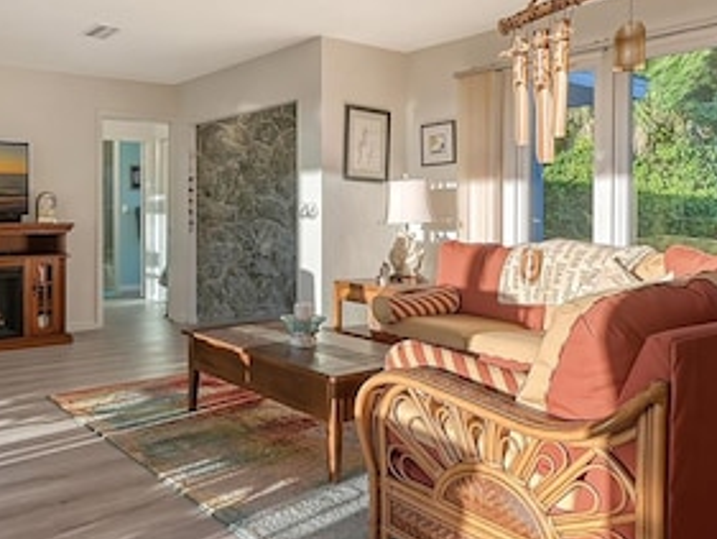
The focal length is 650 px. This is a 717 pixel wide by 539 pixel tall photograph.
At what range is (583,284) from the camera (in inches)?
150

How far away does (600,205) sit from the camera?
4.34 metres

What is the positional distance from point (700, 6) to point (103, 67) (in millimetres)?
4367

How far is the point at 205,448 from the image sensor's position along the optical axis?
2.94 metres

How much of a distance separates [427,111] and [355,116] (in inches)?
24.2

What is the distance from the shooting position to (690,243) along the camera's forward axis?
4103mm

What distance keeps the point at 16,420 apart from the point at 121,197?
5272mm

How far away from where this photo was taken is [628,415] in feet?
4.99

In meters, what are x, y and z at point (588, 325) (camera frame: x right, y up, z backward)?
(0.49, -0.11, -1.60)

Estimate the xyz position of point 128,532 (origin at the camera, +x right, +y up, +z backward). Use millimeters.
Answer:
(-791, -884, -2183)

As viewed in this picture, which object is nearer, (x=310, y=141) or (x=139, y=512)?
(x=139, y=512)

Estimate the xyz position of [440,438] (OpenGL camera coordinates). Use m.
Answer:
(0.20, -0.46, -1.93)

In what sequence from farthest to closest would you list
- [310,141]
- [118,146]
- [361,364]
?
1. [118,146]
2. [310,141]
3. [361,364]

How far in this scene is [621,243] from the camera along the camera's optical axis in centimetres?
427

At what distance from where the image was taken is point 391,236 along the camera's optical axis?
540 centimetres

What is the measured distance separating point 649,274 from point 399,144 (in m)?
2.29

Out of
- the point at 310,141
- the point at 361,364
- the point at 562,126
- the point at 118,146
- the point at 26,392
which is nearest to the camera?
the point at 562,126

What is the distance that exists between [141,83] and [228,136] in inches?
44.0

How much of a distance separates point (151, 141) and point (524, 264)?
4819 mm

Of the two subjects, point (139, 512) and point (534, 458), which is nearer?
point (534, 458)

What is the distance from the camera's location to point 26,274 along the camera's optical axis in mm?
4981

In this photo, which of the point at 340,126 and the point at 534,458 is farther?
the point at 340,126

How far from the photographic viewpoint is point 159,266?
7.64 m
